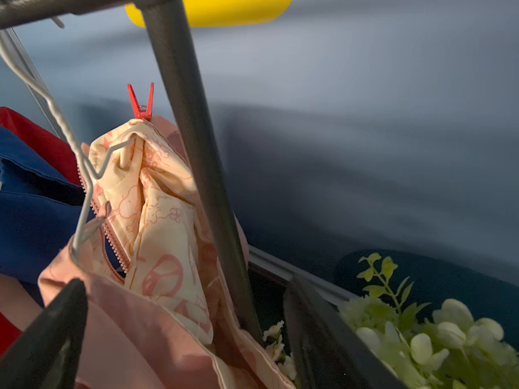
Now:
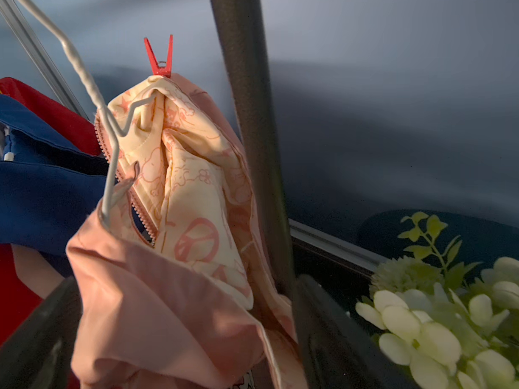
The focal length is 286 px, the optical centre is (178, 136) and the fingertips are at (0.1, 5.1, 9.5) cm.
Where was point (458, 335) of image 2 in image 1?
[399, 372]
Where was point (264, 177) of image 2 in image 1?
[217, 220]
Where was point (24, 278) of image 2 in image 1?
[1, 306]
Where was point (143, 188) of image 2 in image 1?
[120, 224]
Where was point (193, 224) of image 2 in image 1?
[161, 260]
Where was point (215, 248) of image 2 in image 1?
[179, 284]
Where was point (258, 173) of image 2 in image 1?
[212, 217]
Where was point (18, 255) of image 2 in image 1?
out of view
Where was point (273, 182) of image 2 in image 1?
[226, 224]
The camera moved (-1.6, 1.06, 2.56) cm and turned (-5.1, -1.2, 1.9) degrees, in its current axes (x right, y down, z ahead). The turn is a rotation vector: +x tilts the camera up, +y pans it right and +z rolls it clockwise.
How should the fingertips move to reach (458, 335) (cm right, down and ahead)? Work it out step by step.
In image 1: (399, 372)
Lens distortion: small
Without the rotation = (399, 372) rotated by (5.1, 1.2, -1.9) degrees = (401, 328)
Parallax in x = 401 - 458 = -57 px
Pixels from centre = 401 - 178 = 223 px
Depth = (focal length * move right - pixels from centre * move ahead) / parallax = (286 * (-1.6) - 223 * 2.56) / (-57) = (-457.6 - 570.88) / (-57) = -1028.48 / (-57) = 18.0 cm
Right of the camera ≈ 17.6 cm
Down from the camera ≈ 11.8 cm
From the fingertips = (right, down, depth) - fingertips = (17.6, 11.8, 18.0) - (0.1, 5.1, 9.5) = (17.5, 6.7, 8.5) cm
Between the fingers? no
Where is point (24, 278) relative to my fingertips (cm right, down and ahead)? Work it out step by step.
In image 1: (1, 306)
Lens distortion: small
Without the rotation = (1, 306) rotated by (5.1, 1.2, -1.9) degrees = (22, 277)
Parallax in x = 22 - 24 = -2 px, too small to triangulate
Depth ≈ 28.1 cm
Right of the camera ≈ -15.2 cm
Down from the camera ≈ 13.1 cm
From the fingertips = (right, down, depth) - fingertips = (-15.2, 13.1, 28.1) - (0.1, 5.1, 9.5) = (-15.3, 8.0, 18.6) cm
Between the fingers? no
